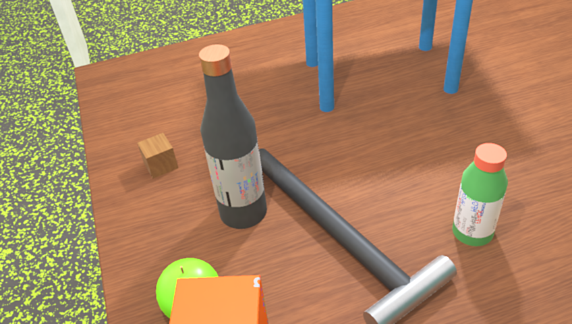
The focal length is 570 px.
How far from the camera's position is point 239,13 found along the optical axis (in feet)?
8.825

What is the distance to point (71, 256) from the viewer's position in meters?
1.696

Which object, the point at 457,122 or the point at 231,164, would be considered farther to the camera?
the point at 457,122

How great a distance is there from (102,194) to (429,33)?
1.843ft

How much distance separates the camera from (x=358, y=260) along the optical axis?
2.094 ft

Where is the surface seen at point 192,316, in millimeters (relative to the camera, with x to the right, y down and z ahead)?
(-68, 113, 417)

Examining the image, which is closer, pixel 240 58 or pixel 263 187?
pixel 263 187

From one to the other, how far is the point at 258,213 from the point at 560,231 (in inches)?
13.86

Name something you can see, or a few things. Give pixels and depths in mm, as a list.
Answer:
- cube (158, 155): 752 mm
- hammer (364, 250): 628 mm
- bottle (231, 144): 601 mm

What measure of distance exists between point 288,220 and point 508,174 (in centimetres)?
28.8

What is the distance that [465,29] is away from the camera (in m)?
0.785

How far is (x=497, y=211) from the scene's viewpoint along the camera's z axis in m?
0.618

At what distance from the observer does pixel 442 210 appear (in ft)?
2.275

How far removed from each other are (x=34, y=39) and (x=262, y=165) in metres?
2.289

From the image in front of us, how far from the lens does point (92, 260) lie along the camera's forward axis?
5.503ft

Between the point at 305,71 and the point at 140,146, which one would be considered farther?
the point at 305,71

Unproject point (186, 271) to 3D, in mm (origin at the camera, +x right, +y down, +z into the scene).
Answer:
(-101, 110, 579)

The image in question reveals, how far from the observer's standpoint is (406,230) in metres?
0.675
